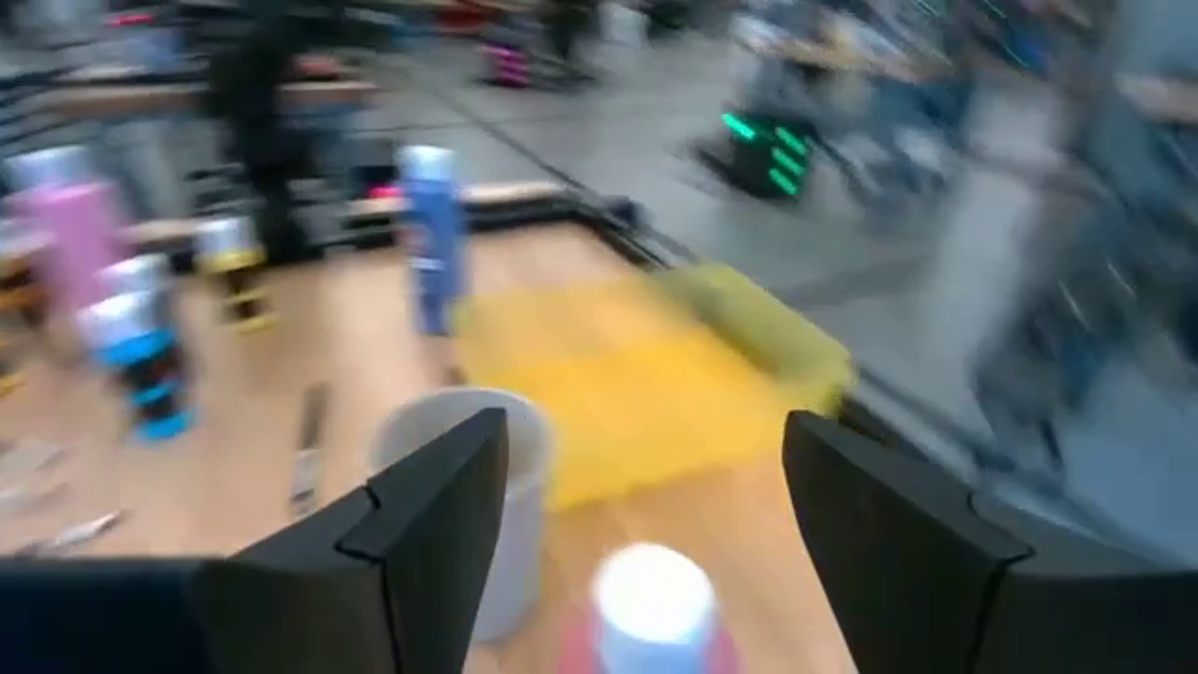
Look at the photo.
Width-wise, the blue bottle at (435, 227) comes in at 5 centimetres.
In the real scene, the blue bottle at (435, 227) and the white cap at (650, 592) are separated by 42 centimetres, point to point.
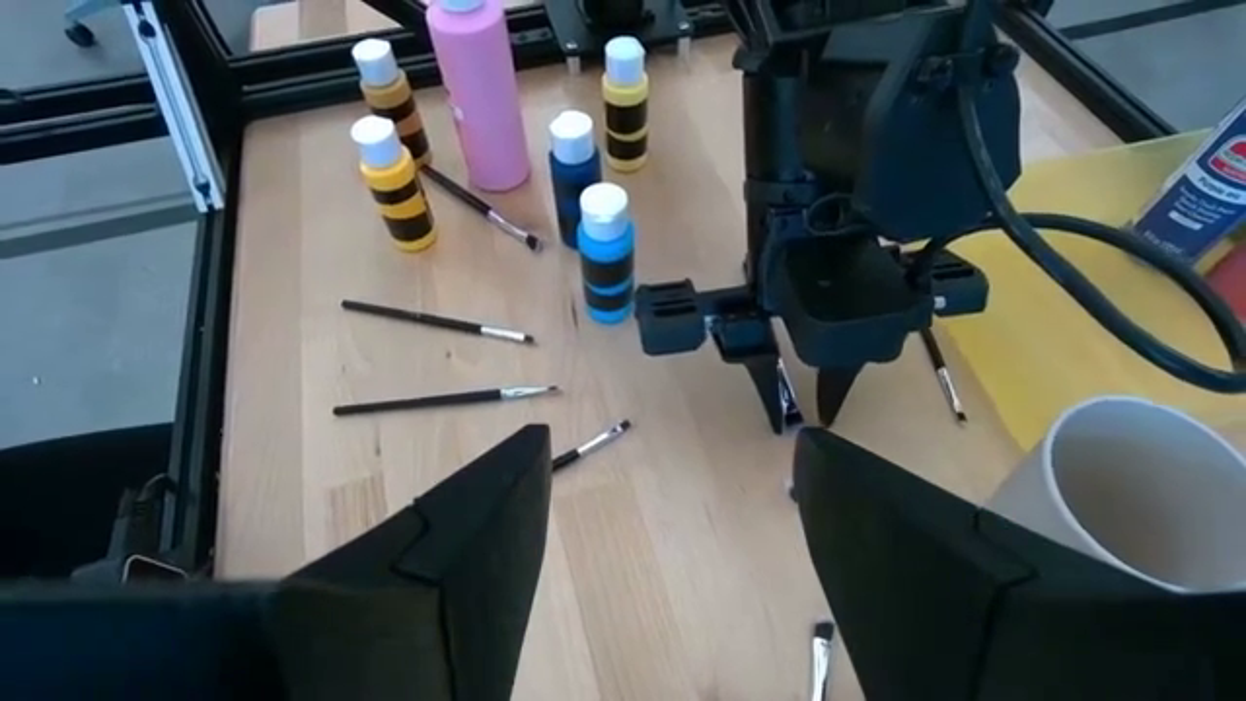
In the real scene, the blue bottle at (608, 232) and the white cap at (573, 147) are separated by 7 centimetres, point to point.
